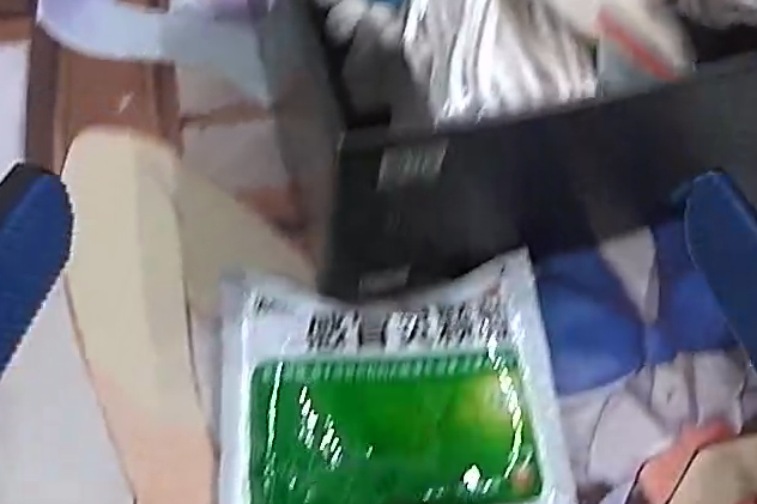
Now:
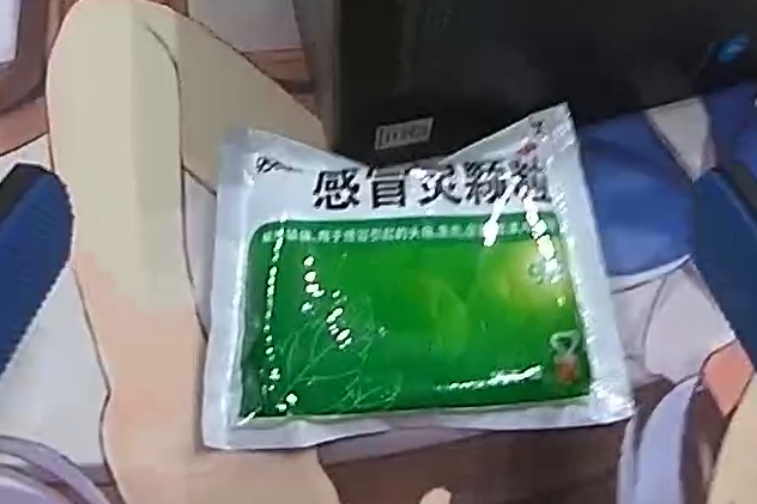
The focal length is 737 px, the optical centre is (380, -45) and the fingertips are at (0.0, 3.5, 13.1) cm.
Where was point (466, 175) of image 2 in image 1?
[439, 317]
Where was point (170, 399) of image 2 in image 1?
out of view
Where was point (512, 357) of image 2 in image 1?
[476, 470]
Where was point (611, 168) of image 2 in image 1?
[566, 297]
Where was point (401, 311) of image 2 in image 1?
[384, 435]
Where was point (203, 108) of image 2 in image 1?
[202, 248]
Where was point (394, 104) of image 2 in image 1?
[377, 256]
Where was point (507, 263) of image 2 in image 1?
[472, 393]
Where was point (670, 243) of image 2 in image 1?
[615, 365]
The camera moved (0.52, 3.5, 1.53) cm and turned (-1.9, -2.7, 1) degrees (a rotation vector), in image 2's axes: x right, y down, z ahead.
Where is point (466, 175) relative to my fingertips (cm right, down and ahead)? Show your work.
In image 1: (439, 317)
Lens distortion: too large to triangulate
Depth ≈ 14.4 cm
Right of the camera ≈ 1.7 cm
Down from the camera ≈ 4.5 cm
From the fingertips = (right, down, depth) - fingertips = (1.7, 4.5, 14.4) - (0.0, 3.5, 13.1) = (1.7, 1.0, 1.3) cm
Is that point where the fingertips would close? maybe
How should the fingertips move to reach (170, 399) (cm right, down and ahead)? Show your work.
In image 1: out of view, so can't triangulate
Depth ≈ 11.7 cm
Right of the camera ≈ -4.0 cm
Down from the camera ≈ 8.4 cm
From the fingertips = (right, down, depth) - fingertips = (-4.0, 8.4, 11.7) - (0.0, 3.5, 13.1) = (-4.0, 4.9, -1.4) cm
Is that point where the fingertips would close? no
